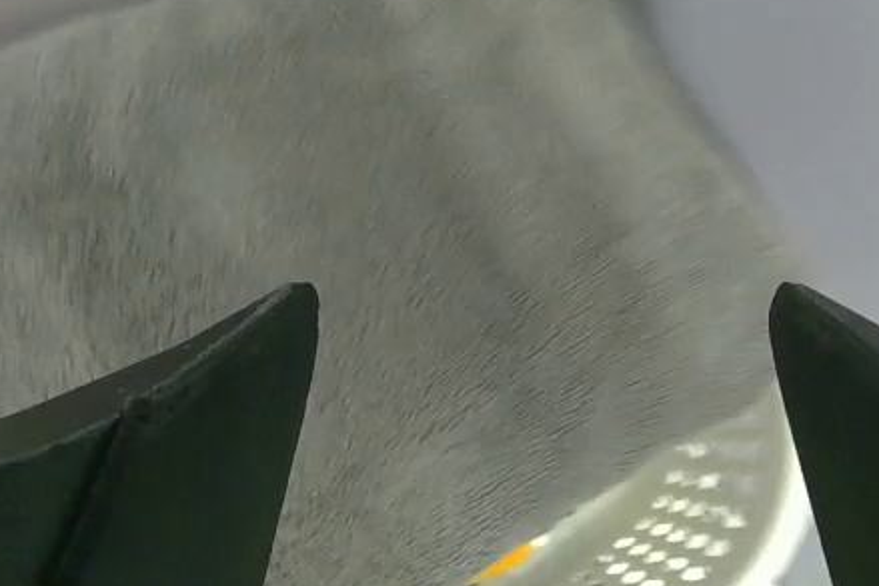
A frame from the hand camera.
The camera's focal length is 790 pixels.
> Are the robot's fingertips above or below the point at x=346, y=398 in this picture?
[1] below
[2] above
2
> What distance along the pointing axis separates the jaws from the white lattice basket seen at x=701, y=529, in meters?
0.007 m
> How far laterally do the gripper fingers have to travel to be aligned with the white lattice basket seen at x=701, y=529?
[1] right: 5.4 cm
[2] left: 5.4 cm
1
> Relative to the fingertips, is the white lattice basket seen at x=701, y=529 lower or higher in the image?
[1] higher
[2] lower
2
